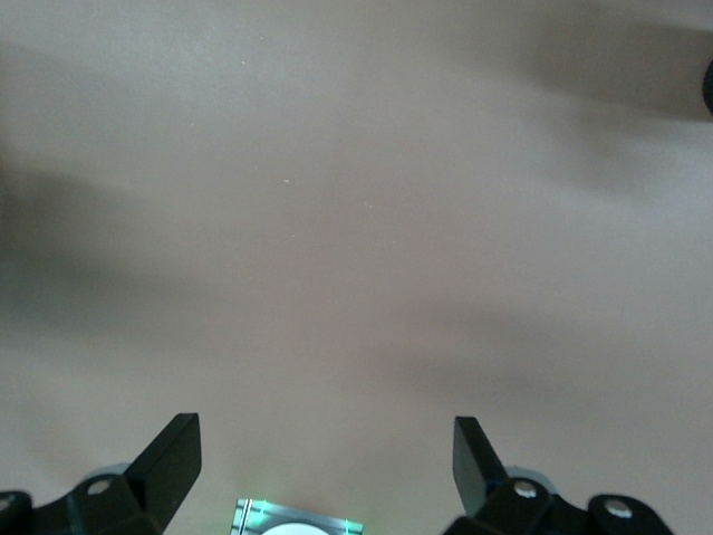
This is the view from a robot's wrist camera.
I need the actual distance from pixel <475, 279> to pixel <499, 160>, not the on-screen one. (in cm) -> 15.3
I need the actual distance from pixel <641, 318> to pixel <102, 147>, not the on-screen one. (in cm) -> 73.2
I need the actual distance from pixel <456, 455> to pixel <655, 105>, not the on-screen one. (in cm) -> 55.5
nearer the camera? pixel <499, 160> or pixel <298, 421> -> pixel <499, 160>
